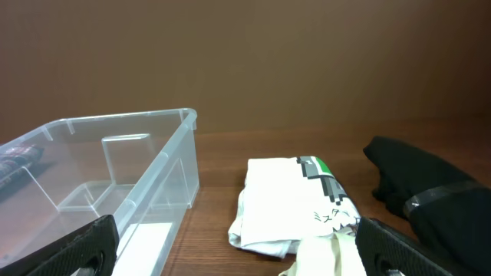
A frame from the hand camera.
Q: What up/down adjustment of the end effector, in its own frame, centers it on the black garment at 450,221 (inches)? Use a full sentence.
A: The up/down move of the end effector in its own frame that lines it up with the black garment at 450,221 is 4.0 inches down.
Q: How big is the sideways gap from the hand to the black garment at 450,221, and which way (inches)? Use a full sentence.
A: Measured sideways from the fingers, the position of the black garment at 450,221 is 7.9 inches to the right.
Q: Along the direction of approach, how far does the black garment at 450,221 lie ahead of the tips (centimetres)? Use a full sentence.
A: The forward offset of the black garment at 450,221 from the gripper's fingertips along the gripper's axis is 11.3 centimetres.
